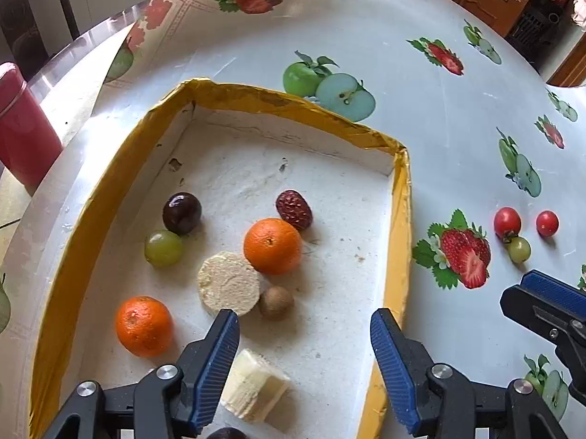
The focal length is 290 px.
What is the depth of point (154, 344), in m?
0.14
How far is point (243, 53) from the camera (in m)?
0.25
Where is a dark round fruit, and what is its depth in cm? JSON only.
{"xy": [180, 215], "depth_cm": 17.2}
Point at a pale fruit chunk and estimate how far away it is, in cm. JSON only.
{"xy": [228, 281], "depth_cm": 15.5}
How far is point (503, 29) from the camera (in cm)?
134.2
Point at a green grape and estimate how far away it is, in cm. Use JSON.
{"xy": [165, 247], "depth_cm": 16.4}
